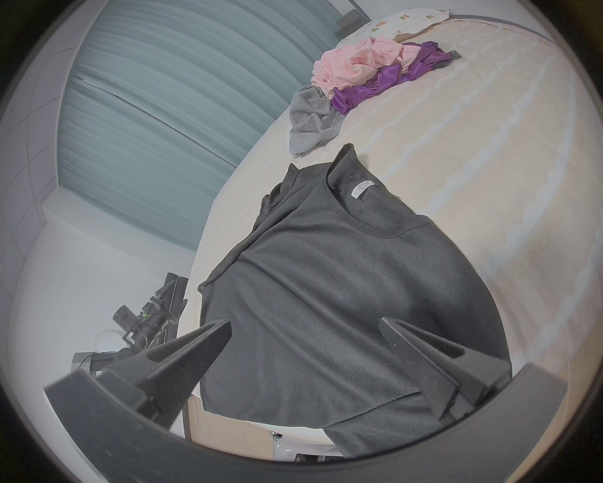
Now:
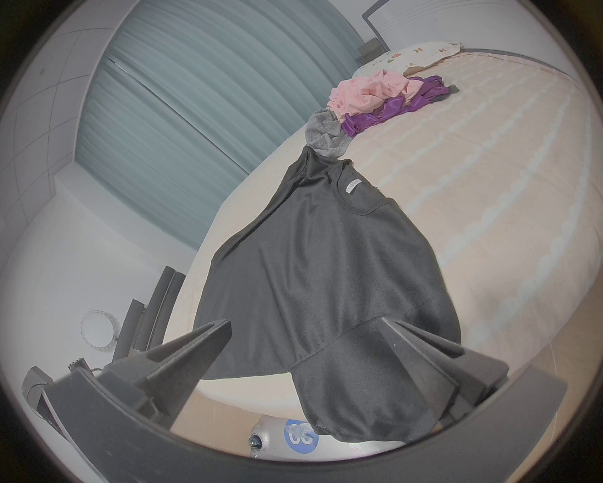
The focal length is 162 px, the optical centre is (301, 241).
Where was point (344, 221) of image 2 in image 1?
[350, 223]
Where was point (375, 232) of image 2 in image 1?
[393, 240]
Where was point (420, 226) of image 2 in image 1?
[451, 231]
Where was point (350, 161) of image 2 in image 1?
[350, 147]
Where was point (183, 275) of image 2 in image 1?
[185, 279]
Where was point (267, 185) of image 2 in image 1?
[255, 179]
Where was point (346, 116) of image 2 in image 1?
[335, 91]
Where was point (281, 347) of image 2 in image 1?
[293, 380]
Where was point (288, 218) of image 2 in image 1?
[282, 219]
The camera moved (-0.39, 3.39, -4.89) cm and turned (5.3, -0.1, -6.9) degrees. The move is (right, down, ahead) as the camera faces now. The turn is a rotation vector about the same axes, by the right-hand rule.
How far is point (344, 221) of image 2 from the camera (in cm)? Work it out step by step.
Same point in image 1: (350, 223)
Lens distortion: small
With the camera's turn undone = (350, 223) rotated by (-5.3, 0.1, 6.9) degrees = (351, 244)
Parallax in y = 244 - 221 = 23 px
Pixels from centre = 244 - 241 = 3 px
Depth = (focal length · move down - pixels from centre · move ahead) / parallax = (162 · 3.39 - 3 · (-4.89)) / 23 = (549.18 - (-14.67)) / 23 = 563.85 / 23 = 24.5 cm
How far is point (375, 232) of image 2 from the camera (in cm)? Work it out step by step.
Same point in image 1: (393, 240)
Lens distortion: too large to triangulate
Depth ≈ 19.5 cm
